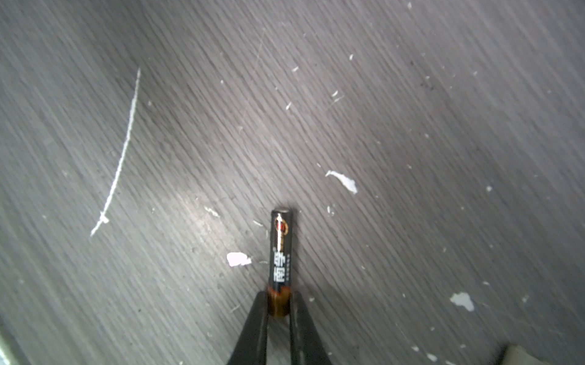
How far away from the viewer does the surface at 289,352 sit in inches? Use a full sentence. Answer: The photo places the surface at 289,352 at a depth of 3.8 inches.
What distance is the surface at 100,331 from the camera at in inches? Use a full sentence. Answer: From the lens, the surface at 100,331 is about 3.8 inches away.
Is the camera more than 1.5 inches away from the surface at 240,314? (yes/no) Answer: Yes.
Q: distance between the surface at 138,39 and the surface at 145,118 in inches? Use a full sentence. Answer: Going straight from the surface at 138,39 to the surface at 145,118 covers 1.4 inches.
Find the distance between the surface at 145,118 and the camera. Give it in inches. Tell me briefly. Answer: The depth of the surface at 145,118 is 3.8 inches.
